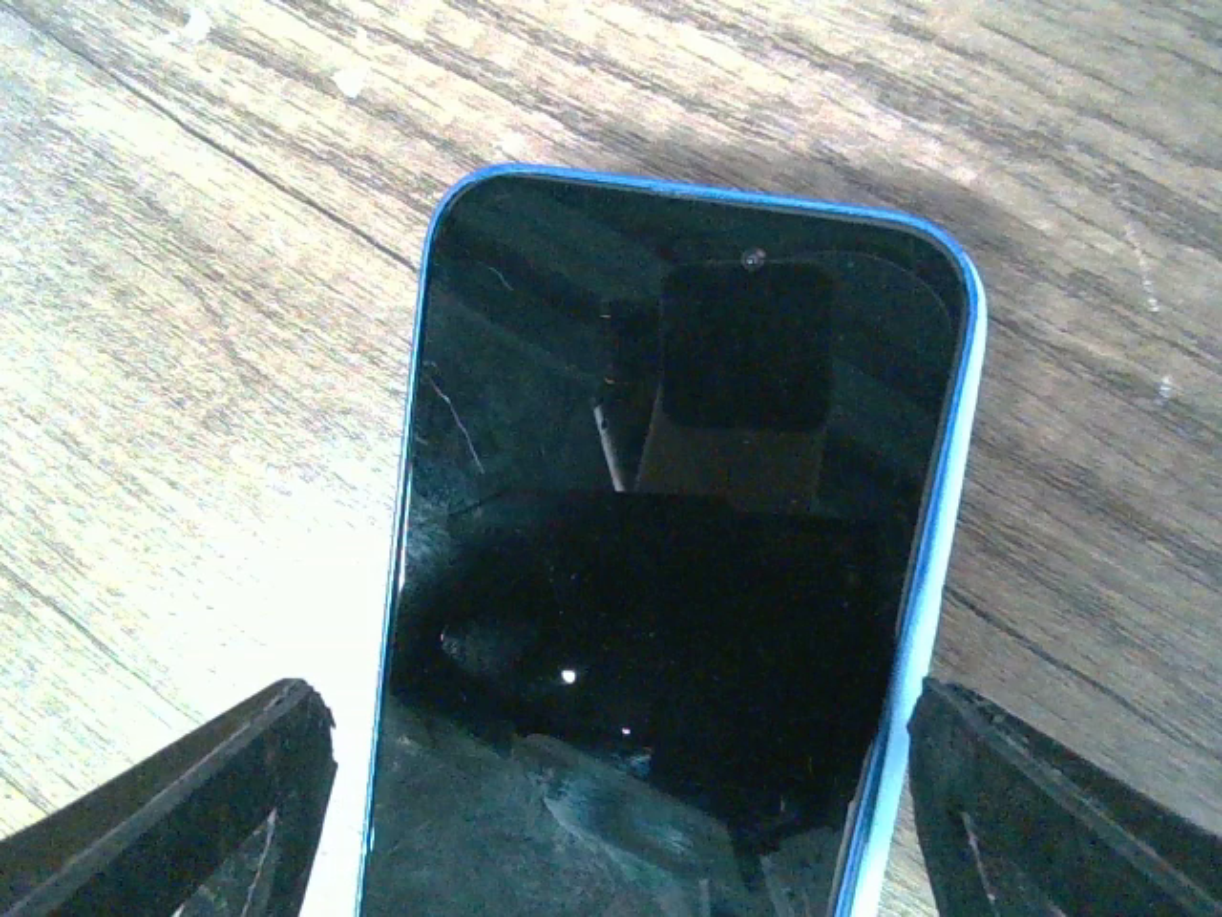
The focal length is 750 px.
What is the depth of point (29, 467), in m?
0.149
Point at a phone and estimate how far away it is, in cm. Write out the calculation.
Position in the image: (694, 400)
Edge pixels: (396, 535), (939, 590)
Apparent size = sqrt((939 - 396)**2 + (590 - 535)**2) = 546 px
Real size ~ 7.3 cm
Depth = focal length * real size / apparent size = 750 * 7.3 / 546 = 10.0 cm
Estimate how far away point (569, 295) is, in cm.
9.7
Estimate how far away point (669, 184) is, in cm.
9.5
